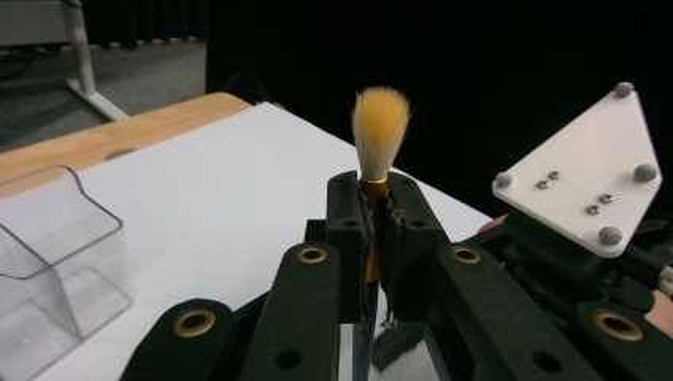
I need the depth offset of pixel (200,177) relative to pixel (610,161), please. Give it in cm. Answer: About 25.3 centimetres.
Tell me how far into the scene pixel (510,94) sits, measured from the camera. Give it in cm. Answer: The camera is 82.9 centimetres from pixel (510,94).
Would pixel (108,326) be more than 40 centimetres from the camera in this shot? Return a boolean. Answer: False
